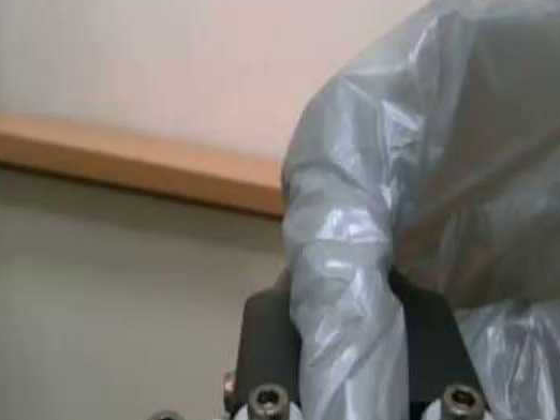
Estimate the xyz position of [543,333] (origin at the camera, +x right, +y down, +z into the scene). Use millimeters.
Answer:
(92, 32, 180)

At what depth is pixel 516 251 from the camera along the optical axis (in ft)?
0.55

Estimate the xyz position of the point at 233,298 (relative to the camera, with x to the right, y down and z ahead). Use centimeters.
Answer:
(-2.9, 4.2, 33.2)

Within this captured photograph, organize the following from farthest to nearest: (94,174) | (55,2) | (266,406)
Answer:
1. (55,2)
2. (94,174)
3. (266,406)

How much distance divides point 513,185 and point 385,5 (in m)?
0.53

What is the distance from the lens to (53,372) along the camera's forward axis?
329mm

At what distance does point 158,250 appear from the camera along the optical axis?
32.6 centimetres

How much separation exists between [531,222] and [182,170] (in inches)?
7.80

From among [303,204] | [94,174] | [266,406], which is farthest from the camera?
[94,174]

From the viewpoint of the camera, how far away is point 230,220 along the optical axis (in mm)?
326

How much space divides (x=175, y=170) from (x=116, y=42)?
0.37 meters

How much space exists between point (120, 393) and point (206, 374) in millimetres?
55

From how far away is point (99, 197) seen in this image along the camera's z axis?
31.9 centimetres

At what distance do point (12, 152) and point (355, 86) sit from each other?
24.1 centimetres

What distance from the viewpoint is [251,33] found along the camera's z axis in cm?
64.2

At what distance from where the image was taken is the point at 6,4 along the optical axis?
0.62 metres

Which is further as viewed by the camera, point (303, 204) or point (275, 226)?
point (275, 226)

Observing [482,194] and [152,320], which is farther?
[152,320]

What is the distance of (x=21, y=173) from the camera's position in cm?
31.5

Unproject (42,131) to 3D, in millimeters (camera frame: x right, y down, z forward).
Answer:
(-138, -34, 312)

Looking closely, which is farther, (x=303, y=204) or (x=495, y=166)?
(x=495, y=166)

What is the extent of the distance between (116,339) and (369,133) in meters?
0.25

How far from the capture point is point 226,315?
0.33 m
